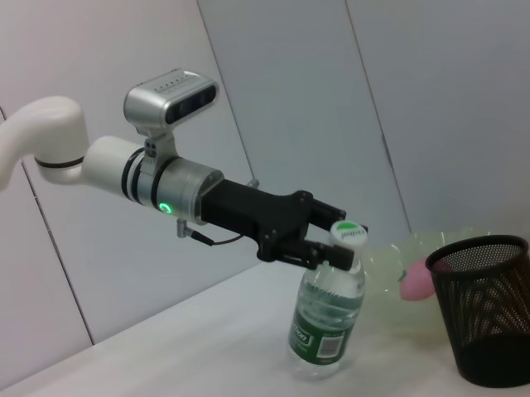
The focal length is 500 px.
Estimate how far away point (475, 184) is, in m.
0.624
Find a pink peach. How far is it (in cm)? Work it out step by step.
Position in the image: (416, 282)
Edges: (410, 265), (419, 300)
Apparent size = sqrt((419 - 410)^2 + (300 - 265)^2) = 36 px
Physical size ≈ 4.3 cm
Depth = focal length * physical size / apparent size = 500 * 4.3 / 36 = 59.7 cm
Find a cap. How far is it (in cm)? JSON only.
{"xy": [349, 234], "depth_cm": 43.9}
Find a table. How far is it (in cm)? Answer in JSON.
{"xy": [269, 349], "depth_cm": 62.9}
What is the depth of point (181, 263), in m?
0.977
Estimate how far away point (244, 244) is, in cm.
104.5
